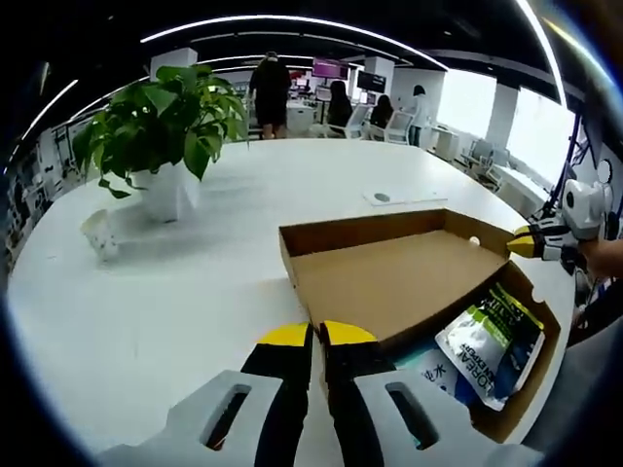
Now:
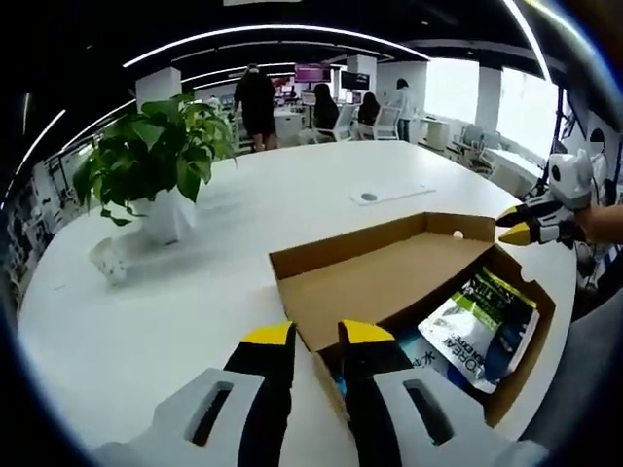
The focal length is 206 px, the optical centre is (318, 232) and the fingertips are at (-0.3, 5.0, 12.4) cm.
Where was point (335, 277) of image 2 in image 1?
[347, 263]
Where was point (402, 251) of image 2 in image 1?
[418, 247]
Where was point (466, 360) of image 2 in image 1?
[479, 376]
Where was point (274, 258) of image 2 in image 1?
[284, 232]
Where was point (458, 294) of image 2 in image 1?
[473, 307]
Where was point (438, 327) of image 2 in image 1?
[454, 339]
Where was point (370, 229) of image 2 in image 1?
[387, 216]
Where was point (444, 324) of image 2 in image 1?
[459, 337]
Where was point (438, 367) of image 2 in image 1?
[446, 379]
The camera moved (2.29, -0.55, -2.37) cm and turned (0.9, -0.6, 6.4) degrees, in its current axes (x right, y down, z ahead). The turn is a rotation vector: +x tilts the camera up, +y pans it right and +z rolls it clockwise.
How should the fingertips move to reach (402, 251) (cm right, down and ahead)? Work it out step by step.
Match in image 1: (418, 247)
Lens distortion: too large to triangulate
Estimated depth ≈ 29.7 cm
Right of the camera ≈ 12.9 cm
Down from the camera ≈ 3.0 cm
Offset = (right, down, depth) − fingertips = (12.9, 3.0, 29.7) − (-0.3, 5.0, 12.4) = (13.2, -2.0, 17.3) cm
Between the fingers? no
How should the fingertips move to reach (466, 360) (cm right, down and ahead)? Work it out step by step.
Match in image 1: (479, 376)
Lens distortion: too large to triangulate
Estimated depth ≈ 13.2 cm
Right of the camera ≈ 14.5 cm
Down from the camera ≈ 12.5 cm
Offset = (right, down, depth) − fingertips = (14.5, 12.5, 13.2) − (-0.3, 5.0, 12.4) = (14.8, 7.5, 0.8) cm
Between the fingers? no
